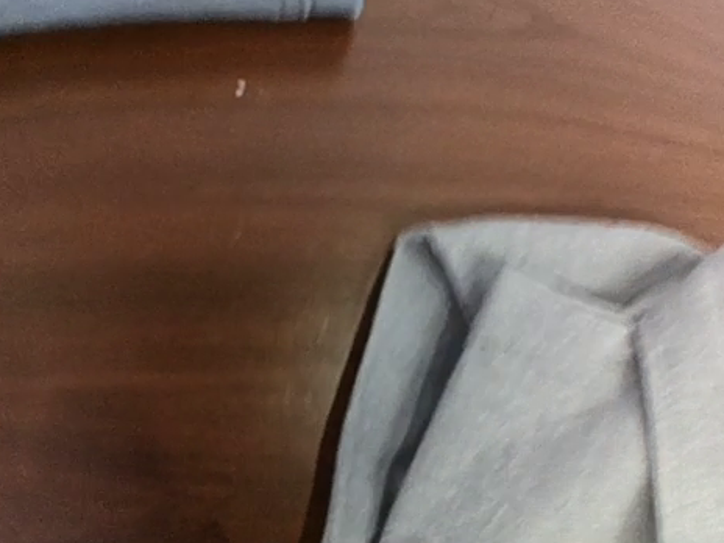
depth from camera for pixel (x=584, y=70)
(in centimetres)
22.0 centimetres

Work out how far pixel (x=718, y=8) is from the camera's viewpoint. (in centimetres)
27.2 centimetres

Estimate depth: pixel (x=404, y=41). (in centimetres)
20.5 centimetres

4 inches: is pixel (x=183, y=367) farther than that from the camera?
yes

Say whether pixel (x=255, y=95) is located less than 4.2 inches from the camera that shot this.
no

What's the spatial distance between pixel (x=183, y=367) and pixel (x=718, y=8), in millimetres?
383 millimetres

